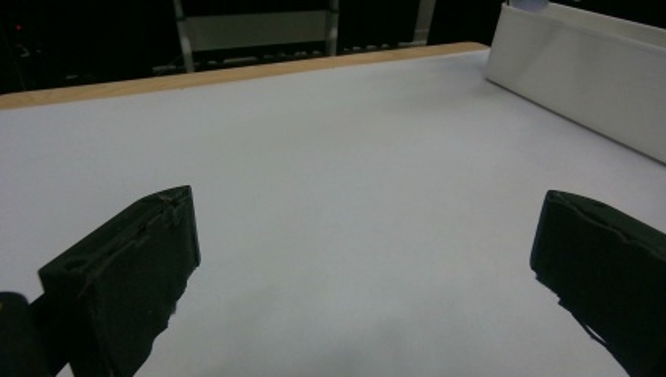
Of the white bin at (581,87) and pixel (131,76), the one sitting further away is pixel (131,76).
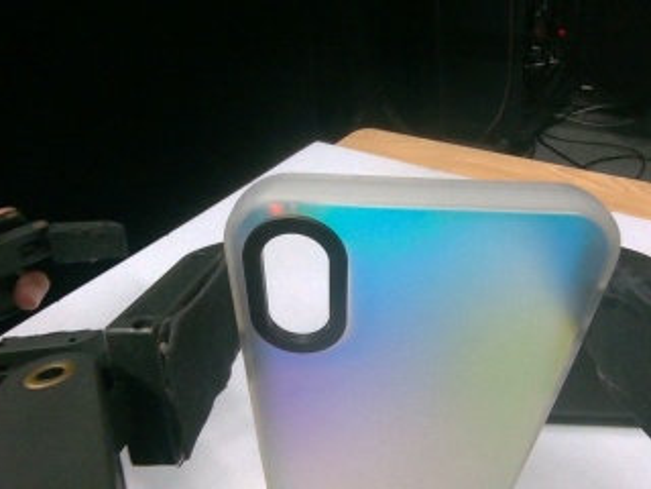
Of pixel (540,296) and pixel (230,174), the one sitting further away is pixel (230,174).
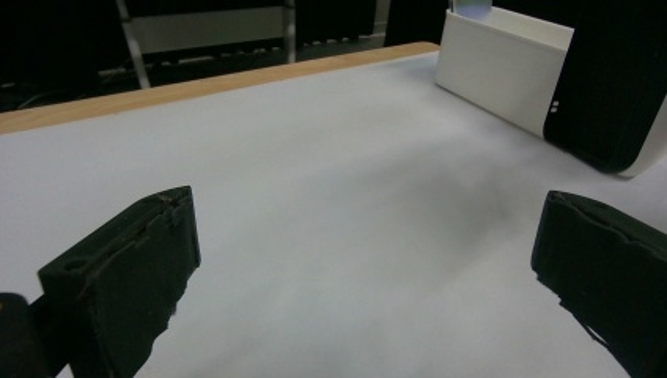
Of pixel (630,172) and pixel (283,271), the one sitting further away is pixel (630,172).
